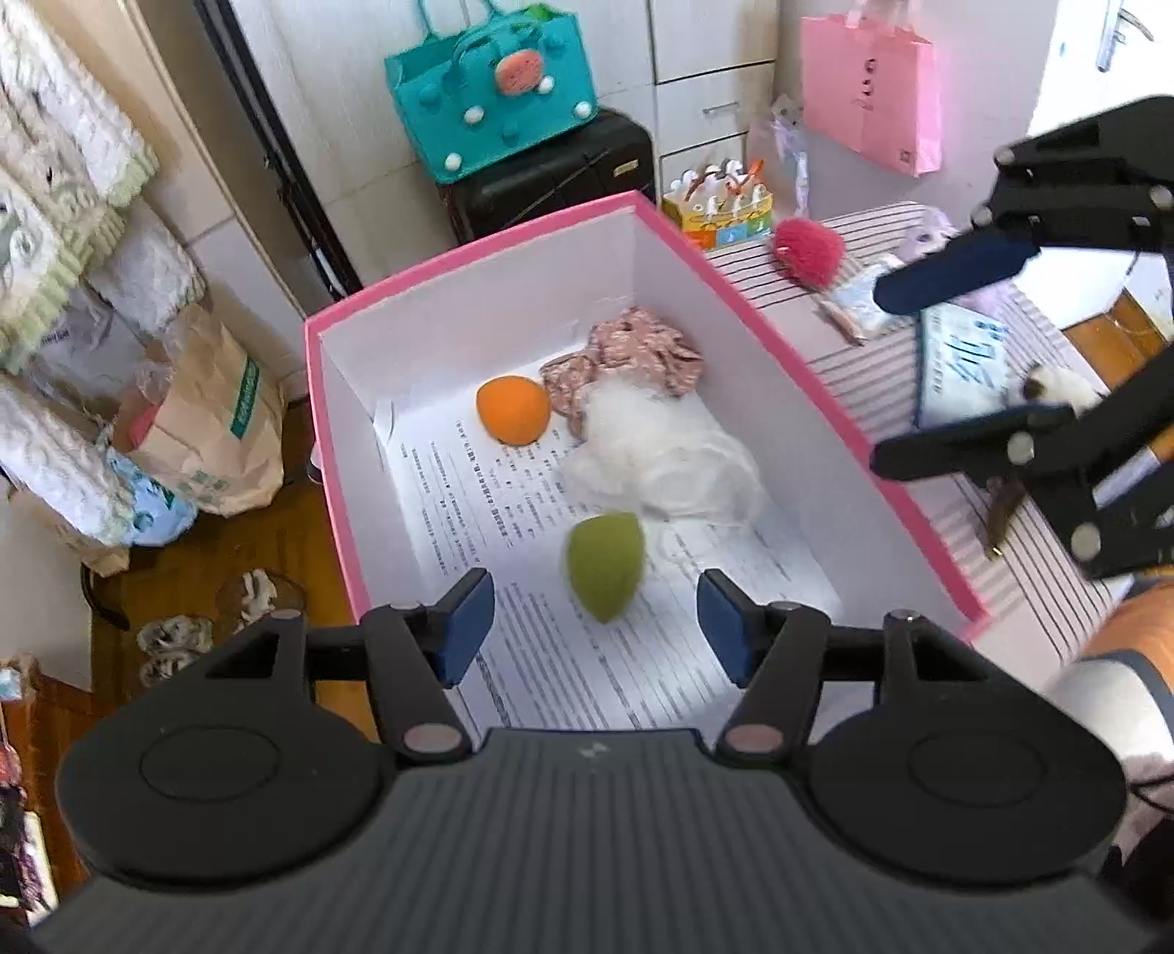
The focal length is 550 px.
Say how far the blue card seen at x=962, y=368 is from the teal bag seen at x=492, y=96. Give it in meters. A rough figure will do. 0.70 meters
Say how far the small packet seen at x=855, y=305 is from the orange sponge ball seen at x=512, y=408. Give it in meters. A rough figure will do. 0.25 meters
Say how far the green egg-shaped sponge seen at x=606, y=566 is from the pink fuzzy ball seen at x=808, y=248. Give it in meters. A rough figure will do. 0.29 meters
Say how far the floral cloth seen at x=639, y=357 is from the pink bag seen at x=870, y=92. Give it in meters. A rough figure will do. 0.89 meters
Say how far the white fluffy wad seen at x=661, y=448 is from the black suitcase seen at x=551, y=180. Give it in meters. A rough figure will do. 0.68 meters
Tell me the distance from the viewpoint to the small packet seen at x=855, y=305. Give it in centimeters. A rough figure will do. 35 centimeters
